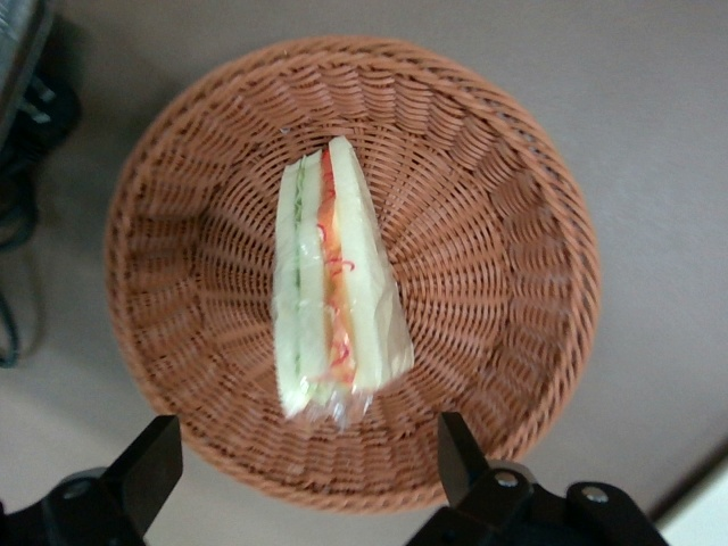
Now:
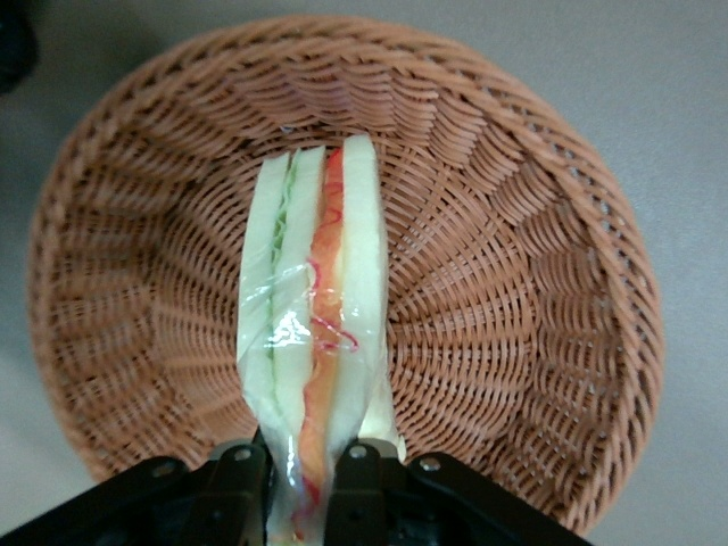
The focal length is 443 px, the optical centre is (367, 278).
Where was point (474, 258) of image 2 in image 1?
[446, 201]
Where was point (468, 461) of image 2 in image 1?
[475, 370]
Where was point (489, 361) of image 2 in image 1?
[474, 281]
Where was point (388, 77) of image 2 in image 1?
[355, 74]
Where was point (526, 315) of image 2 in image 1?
[496, 239]
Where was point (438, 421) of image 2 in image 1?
[444, 339]
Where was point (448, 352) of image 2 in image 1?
[441, 279]
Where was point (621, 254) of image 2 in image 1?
[548, 169]
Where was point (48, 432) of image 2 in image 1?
[125, 425]
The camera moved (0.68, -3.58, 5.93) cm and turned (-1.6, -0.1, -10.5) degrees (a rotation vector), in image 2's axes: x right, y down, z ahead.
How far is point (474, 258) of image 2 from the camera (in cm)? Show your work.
Match in image 1: (446, 201)
Lens distortion: small
Without the rotation = (446, 201) rotated by (1.6, 0.1, 10.5) degrees = (461, 204)
Shift in y = 204 - 258 = -54 px
Pixels from centre = 204 - 278 = -74 px
Depth = (focal length * move down - pixels from centre * move ahead) / shift = (443 * (-3.58) - (-74) * 5.93) / (-54) = (-1585.94 - (-438.82)) / (-54) = -1147.12 / (-54) = 21.2 cm
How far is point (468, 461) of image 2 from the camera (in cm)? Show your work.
Match in image 1: (475, 370)
Lens distortion: small
Without the rotation = (475, 370) rotated by (1.6, 0.1, 10.5) degrees = (458, 375)
Shift in y = 375 - 461 = -86 px
Pixels from centre = 375 - 278 = 97 px
Depth = (focal length * move down - pixels from centre * move ahead) / shift = (443 * (-3.58) - 97 * 5.93) / (-86) = (-1585.94 - 575.21) / (-86) = -2161.15 / (-86) = 25.1 cm
